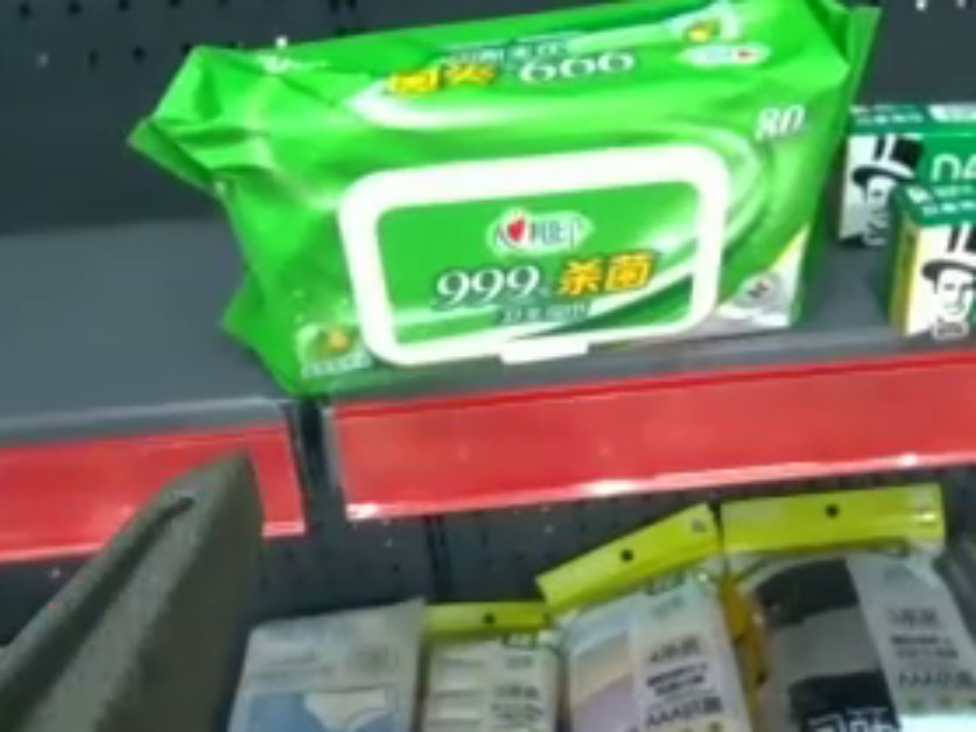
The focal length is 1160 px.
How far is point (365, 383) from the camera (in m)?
0.378
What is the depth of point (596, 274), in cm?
35.0
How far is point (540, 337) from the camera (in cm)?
36.8
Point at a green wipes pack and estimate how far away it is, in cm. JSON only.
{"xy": [519, 187], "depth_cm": 32.4}
